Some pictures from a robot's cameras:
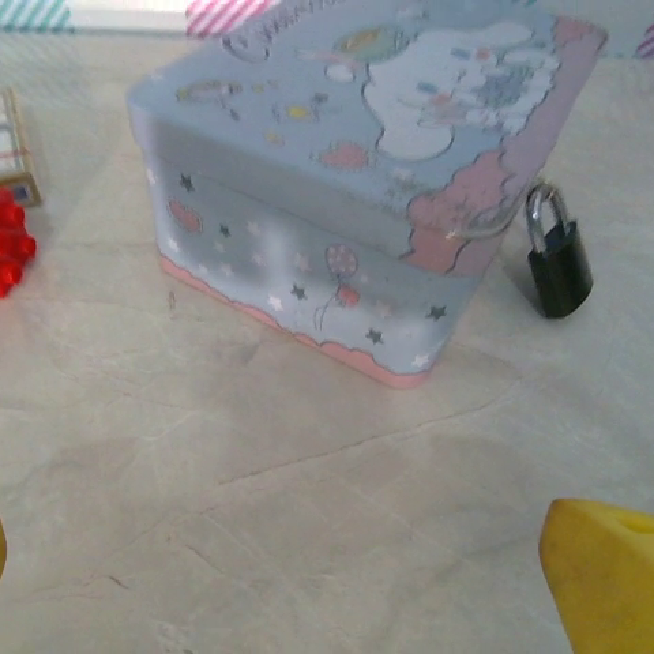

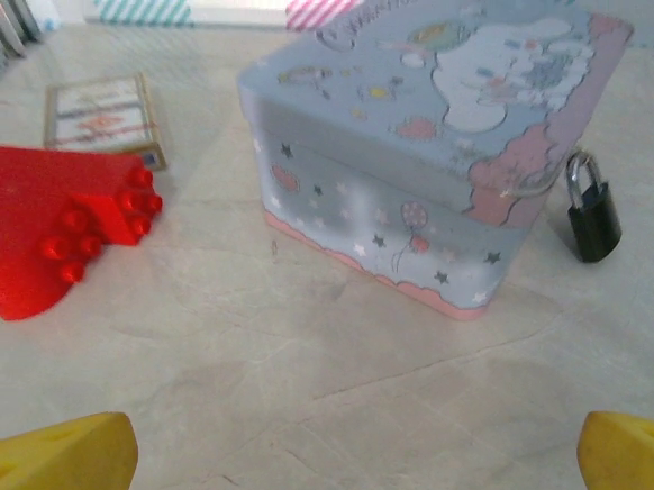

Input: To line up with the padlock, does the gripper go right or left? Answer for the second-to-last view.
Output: right
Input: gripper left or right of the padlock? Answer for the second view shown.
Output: left
